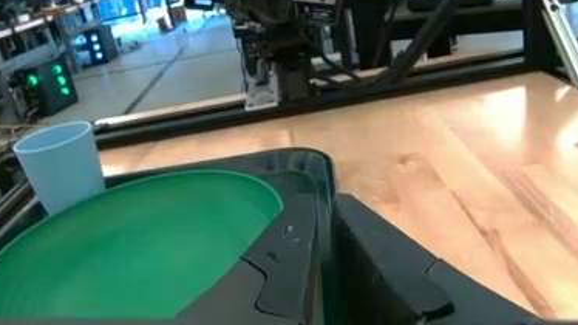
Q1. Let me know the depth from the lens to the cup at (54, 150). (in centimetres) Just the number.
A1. 48.9

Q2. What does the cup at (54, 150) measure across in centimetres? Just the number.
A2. 7.3

